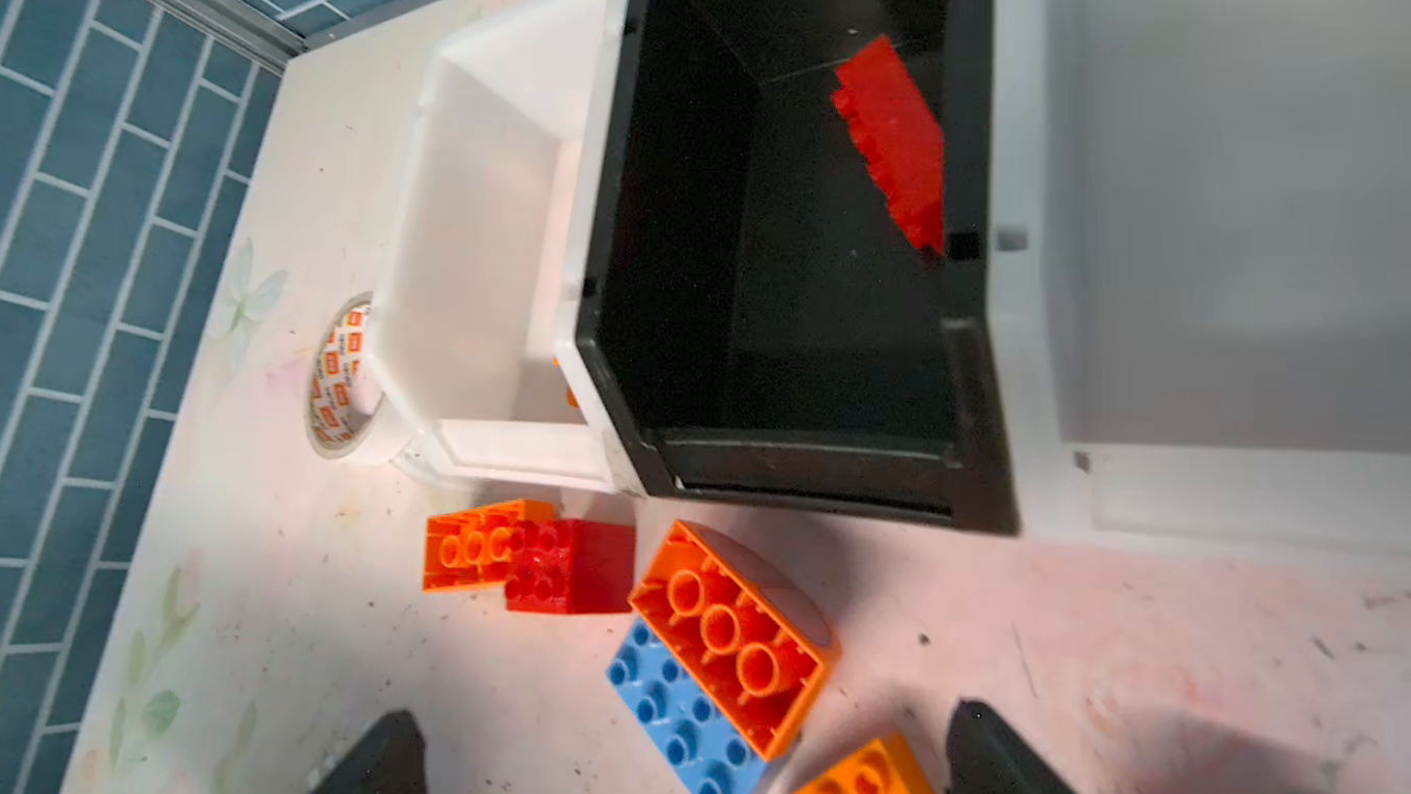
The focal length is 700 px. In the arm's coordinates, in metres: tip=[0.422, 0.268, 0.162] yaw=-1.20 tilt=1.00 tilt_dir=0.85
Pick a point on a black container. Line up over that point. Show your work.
Black container: at (972, 338)
Spot straight below the gripper: (959, 687)
Error right in the picture ≈ 0.033 m
Error up in the picture ≈ 0.070 m
Picture right, in the arm's axes = (cos(yaw), sin(yaw)) = (cos(-1.20), sin(-1.20)) = (0.362, -0.932)
Picture up, in the arm's axes = (-sin(yaw), cos(yaw)) = (0.932, 0.362)
Move = error right × picture right + error up × picture up = 0.033 × (0.362, -0.932) + 0.070 × (0.932, 0.362) = (0.077, -0.005) m
Target = tip + move = (0.422, 0.268) + (0.077, -0.005) = (0.499, 0.263) m
Distance to move = √(0.077² + (-0.005)²) = 0.077 m
Already lined up (within 0.02 m)? 0.077 ≥ 0.02, so no
